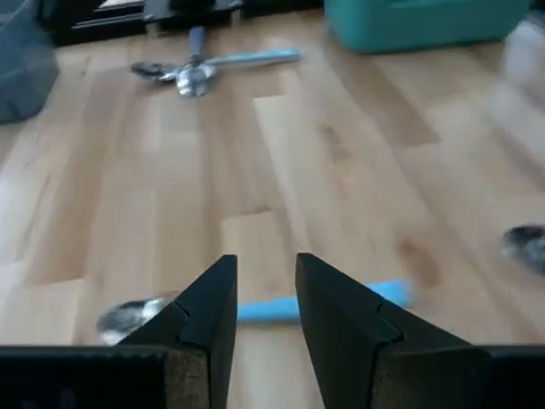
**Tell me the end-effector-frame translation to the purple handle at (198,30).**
left: 6.1 centimeters, then up: 10.7 centimeters, then forward: 40.7 centimeters

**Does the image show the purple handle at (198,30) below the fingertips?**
no

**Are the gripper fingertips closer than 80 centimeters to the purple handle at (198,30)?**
yes

